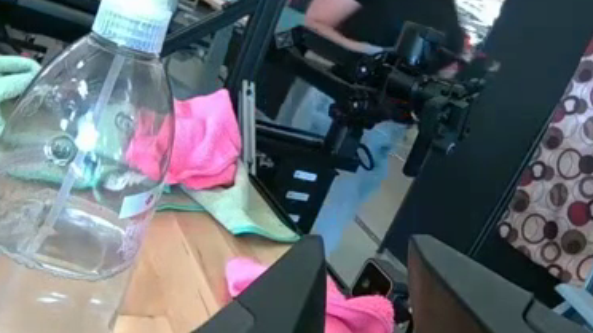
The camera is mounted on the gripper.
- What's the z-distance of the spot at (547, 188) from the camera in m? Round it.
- 2.34 m.
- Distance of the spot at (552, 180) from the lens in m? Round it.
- 2.34 m.
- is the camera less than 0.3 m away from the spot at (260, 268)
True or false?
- False.
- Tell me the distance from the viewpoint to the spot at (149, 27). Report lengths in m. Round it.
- 0.25 m.
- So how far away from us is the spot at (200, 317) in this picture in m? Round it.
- 0.41 m.
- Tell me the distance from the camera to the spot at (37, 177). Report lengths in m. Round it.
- 0.24 m.
